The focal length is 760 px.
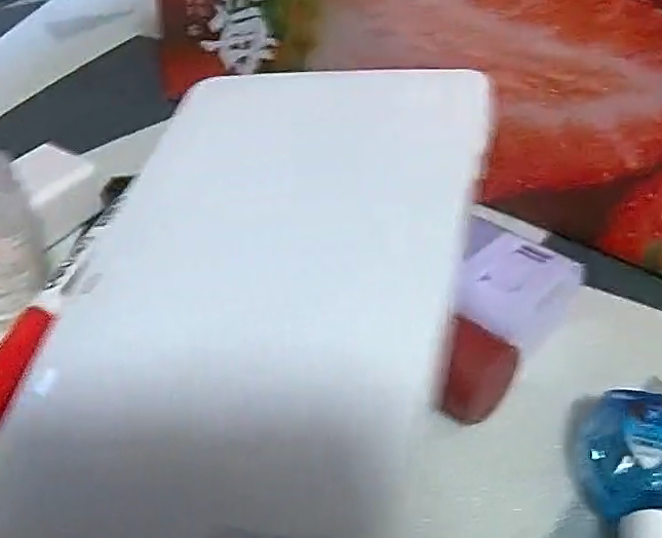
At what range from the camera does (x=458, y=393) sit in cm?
19.6

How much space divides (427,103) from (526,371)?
0.284 ft

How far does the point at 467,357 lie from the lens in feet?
0.643

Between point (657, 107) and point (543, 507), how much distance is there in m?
0.123

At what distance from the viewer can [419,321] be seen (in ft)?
0.581

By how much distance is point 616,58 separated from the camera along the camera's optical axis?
0.213m

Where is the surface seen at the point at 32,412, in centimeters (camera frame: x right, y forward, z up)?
(-7.5, 17.9, -3.3)

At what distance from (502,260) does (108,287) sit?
0.363 ft

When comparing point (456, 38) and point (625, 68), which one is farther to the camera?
point (456, 38)

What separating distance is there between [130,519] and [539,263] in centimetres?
13.2

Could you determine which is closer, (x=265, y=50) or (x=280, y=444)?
(x=280, y=444)

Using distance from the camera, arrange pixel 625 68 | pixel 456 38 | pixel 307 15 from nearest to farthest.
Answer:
pixel 625 68, pixel 456 38, pixel 307 15

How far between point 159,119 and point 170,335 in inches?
7.02

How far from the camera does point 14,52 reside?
428 mm

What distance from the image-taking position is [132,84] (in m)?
0.372

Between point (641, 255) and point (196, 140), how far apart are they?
0.491ft

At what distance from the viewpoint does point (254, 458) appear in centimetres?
16.9

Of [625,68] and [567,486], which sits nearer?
[567,486]

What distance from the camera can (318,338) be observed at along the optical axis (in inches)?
7.01

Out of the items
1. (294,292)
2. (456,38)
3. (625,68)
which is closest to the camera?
(294,292)

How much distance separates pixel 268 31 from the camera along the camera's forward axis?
0.294 meters

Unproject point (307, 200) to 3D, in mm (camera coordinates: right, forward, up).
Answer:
(-7, 209, 19)

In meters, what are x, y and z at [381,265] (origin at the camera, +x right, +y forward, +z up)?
(0.012, 0.190, 0.001)
